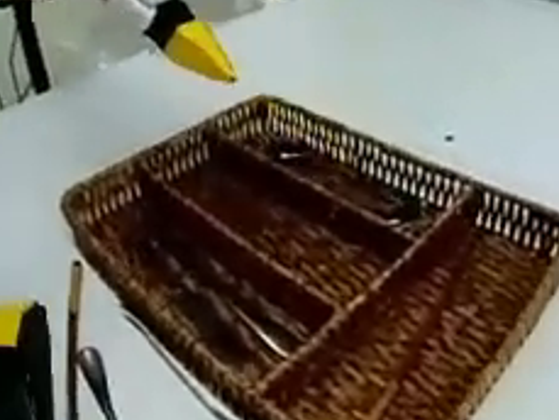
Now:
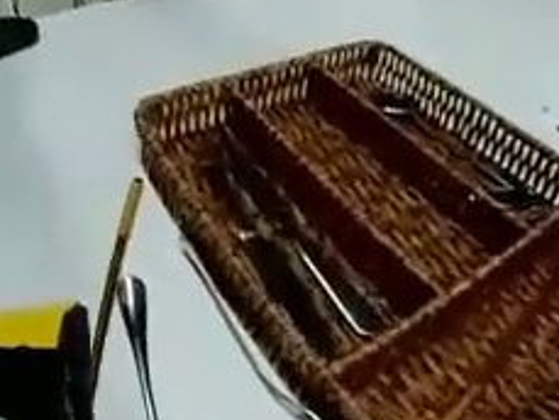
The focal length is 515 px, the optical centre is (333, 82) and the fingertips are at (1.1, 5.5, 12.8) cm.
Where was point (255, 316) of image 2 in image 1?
[189, 357]
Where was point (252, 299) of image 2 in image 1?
[183, 342]
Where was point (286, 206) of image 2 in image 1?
[205, 260]
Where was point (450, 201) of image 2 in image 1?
[348, 227]
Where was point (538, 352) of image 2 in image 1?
[447, 344]
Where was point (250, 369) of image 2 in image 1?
[199, 404]
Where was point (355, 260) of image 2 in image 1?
[271, 295]
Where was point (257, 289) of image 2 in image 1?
[187, 333]
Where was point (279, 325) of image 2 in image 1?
[208, 360]
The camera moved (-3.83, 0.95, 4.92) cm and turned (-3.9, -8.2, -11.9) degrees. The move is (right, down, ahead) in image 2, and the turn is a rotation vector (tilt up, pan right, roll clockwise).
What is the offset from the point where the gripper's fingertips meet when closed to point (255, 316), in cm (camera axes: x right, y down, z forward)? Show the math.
Match in image 1: (189, 357)
Lens distortion: too large to triangulate
Estimated depth ≈ 26.1 cm
Right of the camera ≈ -4.4 cm
Down from the camera ≈ 12.9 cm
From the fingertips = (right, down, depth) - fingertips = (-4.4, 12.9, 26.1) - (1.1, 5.5, 12.8) = (-5.5, 7.4, 13.3) cm
Would closing now pinch that exact spot? no
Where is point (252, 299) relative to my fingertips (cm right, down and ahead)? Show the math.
Match in image 1: (183, 342)
Lens distortion: too large to triangulate
Estimated depth ≈ 25.6 cm
Right of the camera ≈ -4.4 cm
Down from the camera ≈ 11.6 cm
From the fingertips = (right, down, depth) - fingertips = (-4.4, 11.6, 25.6) - (1.1, 5.5, 12.8) = (-5.5, 6.1, 12.8) cm
Would closing now pinch that exact spot? no
